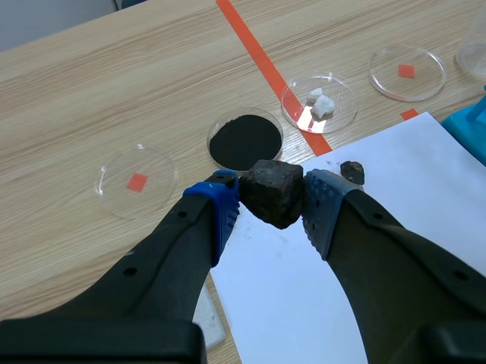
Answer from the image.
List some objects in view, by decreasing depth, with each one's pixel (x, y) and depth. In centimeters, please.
- petri dish: [407, 73]; 37.4 cm
- petri dish: [295, 109]; 36.5 cm
- white chunk: [315, 94]; 35.8 cm
- black powder: [246, 139]; 34.9 cm
- orange tape: [410, 114]; 34.9 cm
- white chunk: [323, 105]; 34.8 cm
- orange tape: [317, 143]; 34.2 cm
- orange tape: [137, 182]; 34.0 cm
- petri dish: [138, 183]; 34.0 cm
- blue plastic object: [467, 125]; 31.6 cm
- white paper sheet: [282, 304]; 27.1 cm
- blue plastic object: [225, 199]; 13.1 cm

